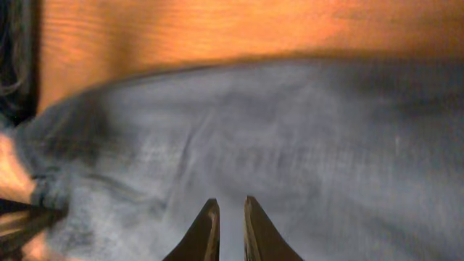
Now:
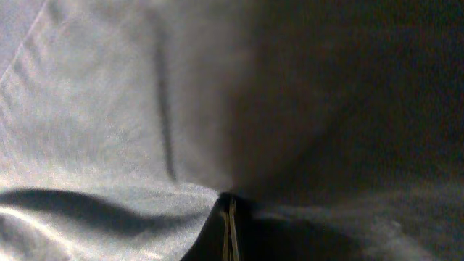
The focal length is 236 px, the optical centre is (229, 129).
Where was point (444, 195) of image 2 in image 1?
out of view
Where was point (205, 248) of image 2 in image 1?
on the gripper
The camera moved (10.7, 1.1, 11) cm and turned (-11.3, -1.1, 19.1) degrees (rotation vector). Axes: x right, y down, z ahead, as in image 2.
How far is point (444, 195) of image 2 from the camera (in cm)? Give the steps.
Match in image 1: out of view, so can't triangulate
Estimated depth ~ 7.2 cm
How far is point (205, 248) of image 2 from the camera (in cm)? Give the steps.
Match in image 1: it moves with the camera, so can't triangulate
Estimated depth ~ 5.8 cm
